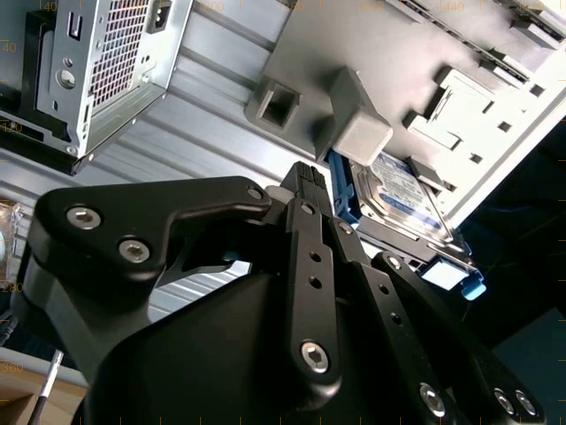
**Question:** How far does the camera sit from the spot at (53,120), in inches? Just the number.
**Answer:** 7.4

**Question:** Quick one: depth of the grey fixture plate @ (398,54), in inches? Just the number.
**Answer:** 12.3

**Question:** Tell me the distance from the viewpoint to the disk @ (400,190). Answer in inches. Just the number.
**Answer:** 11.4

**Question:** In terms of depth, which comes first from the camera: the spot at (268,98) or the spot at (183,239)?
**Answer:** spot at (183,239)

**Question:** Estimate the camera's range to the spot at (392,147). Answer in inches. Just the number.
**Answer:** 14.1

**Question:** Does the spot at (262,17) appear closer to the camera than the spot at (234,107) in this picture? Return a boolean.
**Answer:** True

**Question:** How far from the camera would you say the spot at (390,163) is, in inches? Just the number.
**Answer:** 13.2

